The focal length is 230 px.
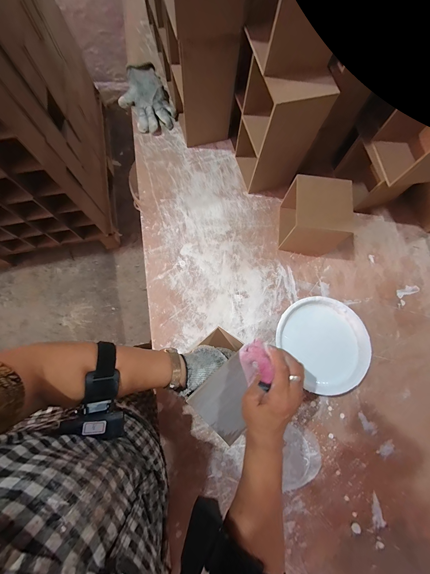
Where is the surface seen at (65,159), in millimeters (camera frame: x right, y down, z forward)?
(-544, -462, 843)

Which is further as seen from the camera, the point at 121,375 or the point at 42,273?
the point at 42,273

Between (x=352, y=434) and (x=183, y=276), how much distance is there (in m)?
0.454

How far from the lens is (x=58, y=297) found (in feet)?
3.863

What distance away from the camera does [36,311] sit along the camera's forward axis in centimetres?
119.6

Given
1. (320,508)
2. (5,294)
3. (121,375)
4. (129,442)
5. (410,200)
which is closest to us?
(121,375)

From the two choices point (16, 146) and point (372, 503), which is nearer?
point (372, 503)

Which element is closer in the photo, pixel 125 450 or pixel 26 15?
pixel 125 450

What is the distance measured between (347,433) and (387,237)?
0.438 m

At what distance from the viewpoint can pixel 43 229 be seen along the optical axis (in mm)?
992

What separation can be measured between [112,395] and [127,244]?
113.5cm

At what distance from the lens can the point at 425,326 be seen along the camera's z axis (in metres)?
0.500

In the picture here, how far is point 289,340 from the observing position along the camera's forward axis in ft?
1.474

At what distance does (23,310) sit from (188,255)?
119.1cm

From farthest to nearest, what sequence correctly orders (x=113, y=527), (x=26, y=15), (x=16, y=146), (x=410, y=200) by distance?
(x=26, y=15) > (x=16, y=146) > (x=410, y=200) > (x=113, y=527)

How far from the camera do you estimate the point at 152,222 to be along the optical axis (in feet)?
1.745

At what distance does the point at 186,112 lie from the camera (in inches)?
19.49

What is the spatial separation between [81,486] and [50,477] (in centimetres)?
2.4

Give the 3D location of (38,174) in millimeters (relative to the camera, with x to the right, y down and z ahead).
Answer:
(-549, -349, 724)

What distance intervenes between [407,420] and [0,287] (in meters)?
1.730

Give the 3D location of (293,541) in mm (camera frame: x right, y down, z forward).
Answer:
(133, 432, 395)

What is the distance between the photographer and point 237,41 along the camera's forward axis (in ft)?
1.314

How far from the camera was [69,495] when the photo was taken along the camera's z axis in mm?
167
